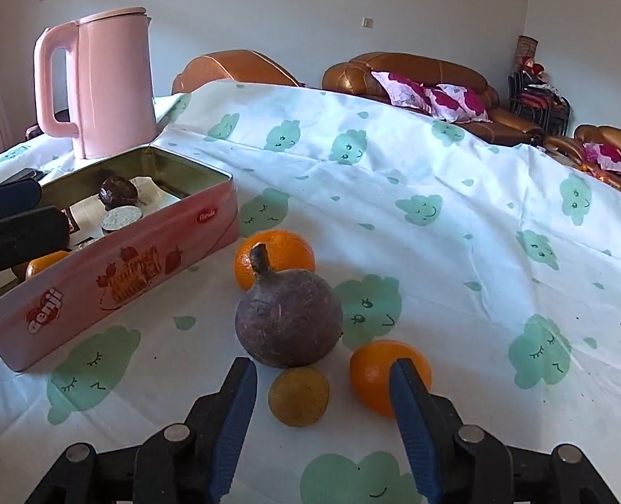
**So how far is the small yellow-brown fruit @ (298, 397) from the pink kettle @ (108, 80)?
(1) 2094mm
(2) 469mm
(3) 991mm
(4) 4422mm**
2

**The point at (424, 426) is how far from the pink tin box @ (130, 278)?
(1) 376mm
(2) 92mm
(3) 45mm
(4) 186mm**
4

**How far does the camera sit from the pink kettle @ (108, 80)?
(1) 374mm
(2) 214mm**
1

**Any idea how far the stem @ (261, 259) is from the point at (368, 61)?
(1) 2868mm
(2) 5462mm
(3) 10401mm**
1

